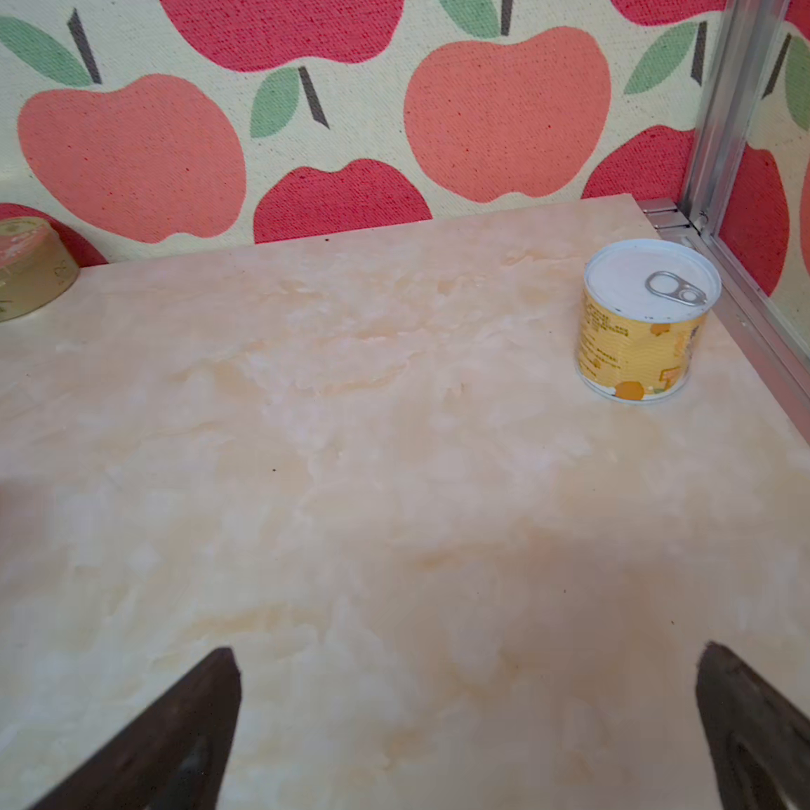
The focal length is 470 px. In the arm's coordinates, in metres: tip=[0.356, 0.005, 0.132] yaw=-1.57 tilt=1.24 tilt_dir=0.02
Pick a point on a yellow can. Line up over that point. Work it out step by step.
Yellow can: pixel (646, 320)
Where the gripper would land: (488, 785)
Gap right in the picture ≈ 0.093 m
Gap up in the picture ≈ 0.181 m
Picture right, in the arm's axes = (cos(yaw), sin(yaw)) = (cos(-1.57), sin(-1.57)) = (0.001, -1.000)
Picture up, in the arm's axes = (-sin(yaw), cos(yaw)) = (1.000, 0.001)
Move = gap right * picture right + gap up * picture up = 0.093 * (0.001, -1.000) + 0.181 * (1.000, 0.001) = (0.181, -0.093) m
New position = tip + move = (0.356, 0.005) + (0.181, -0.093) = (0.537, -0.088) m
Distance to move = sqrt(0.181^2 + (-0.093)^2) = 0.203 m
Already lined up (within 0.02 m)? 0.203 >= 0.02, so no
